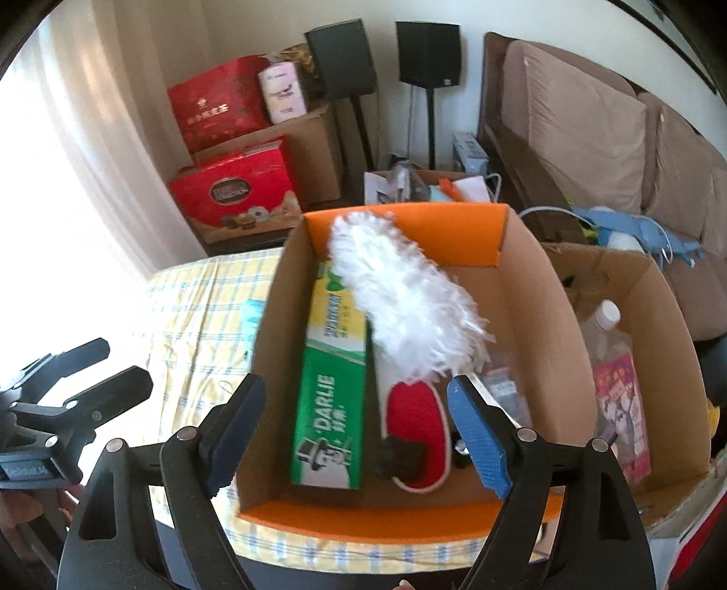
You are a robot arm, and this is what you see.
the green-and-yellow toothpaste carton near column 334, row 390 how wide
(in mm) No need to be exact. Number only. 56
dist the white fluffy duster near column 405, row 295 to the green-and-yellow toothpaste carton near column 334, row 390? (in mm) No need to be exact. Number only. 98
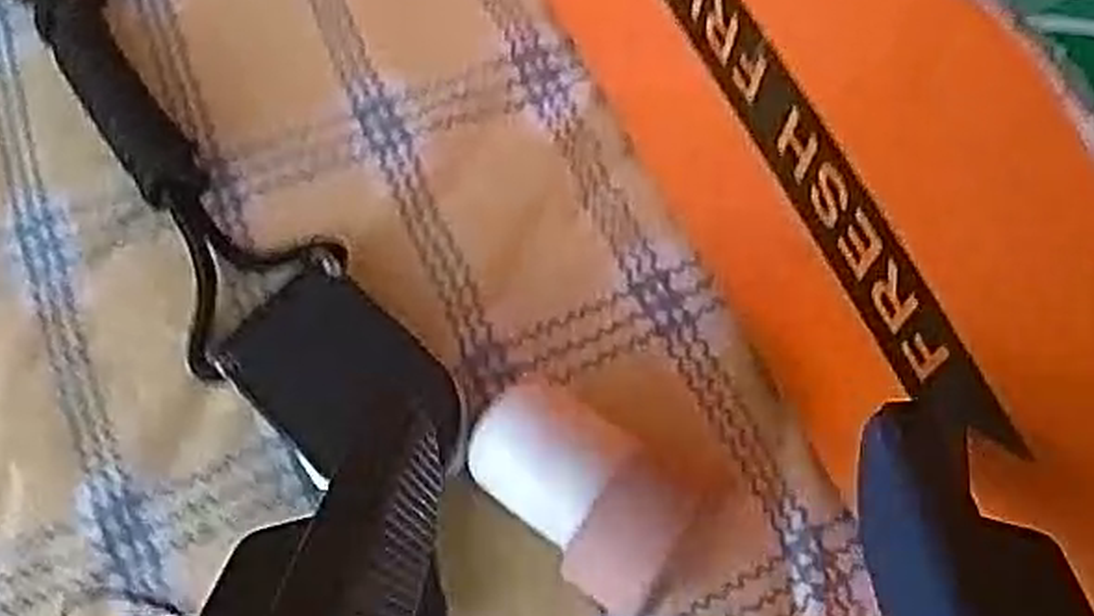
the small pink-and-white tube near column 581, row 500 how wide
(in mm) No need to be exact. Number only. 18
dist the small pink-and-white tube near column 581, row 500 to the black strap near column 136, row 138? (in mm) No need to be exact. Number only. 86
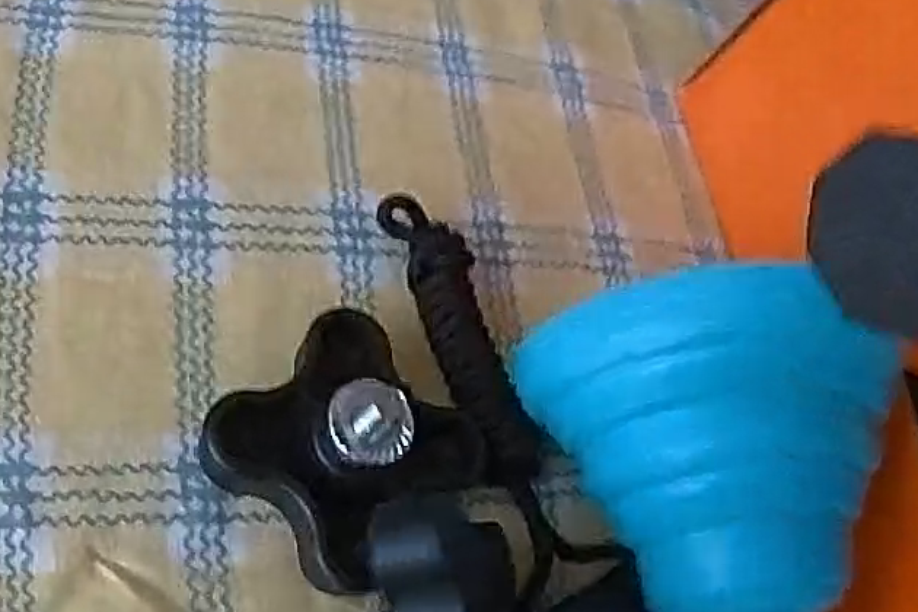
the screw near column 360, row 426 how wide
(in mm) No need to be exact. Number only. 14
dist the blue ribbed funnel near column 703, row 440 to the screw near column 360, row 426? (in mm) No need to be exact. Number only. 49
